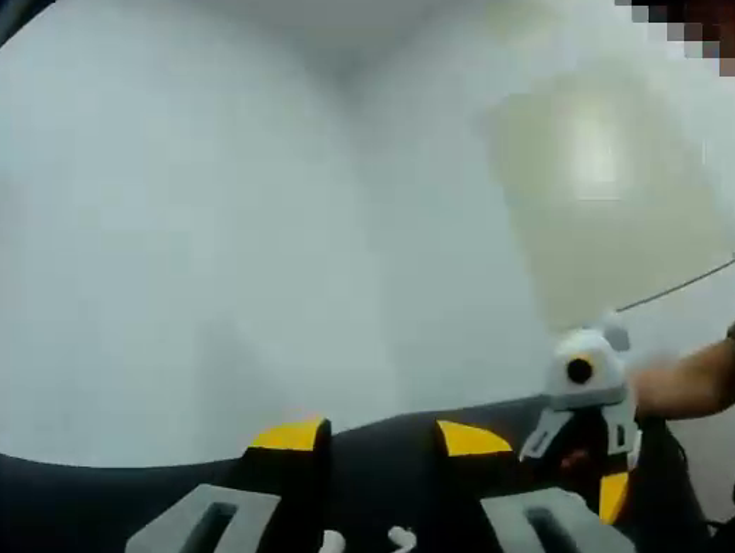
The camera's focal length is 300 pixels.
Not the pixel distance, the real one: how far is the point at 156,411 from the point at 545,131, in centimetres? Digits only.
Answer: 117.9
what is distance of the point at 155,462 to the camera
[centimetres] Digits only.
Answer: 36.4
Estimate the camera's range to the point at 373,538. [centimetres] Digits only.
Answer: 17.3
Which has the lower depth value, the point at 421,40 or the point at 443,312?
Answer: point at 443,312
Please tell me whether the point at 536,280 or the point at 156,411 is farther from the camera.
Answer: point at 536,280
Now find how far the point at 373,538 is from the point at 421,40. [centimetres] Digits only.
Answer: 160.8
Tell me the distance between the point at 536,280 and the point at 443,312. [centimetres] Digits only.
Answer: 28.8
